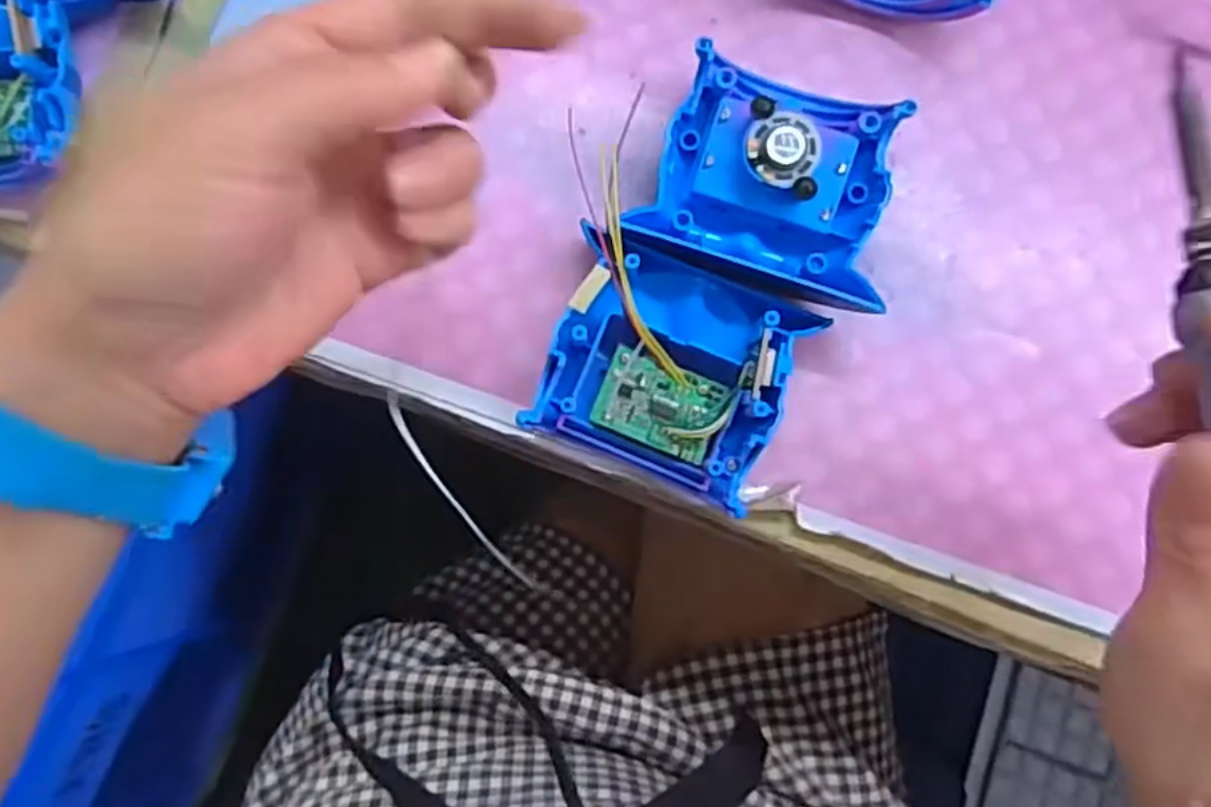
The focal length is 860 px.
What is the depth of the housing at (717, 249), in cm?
31.5
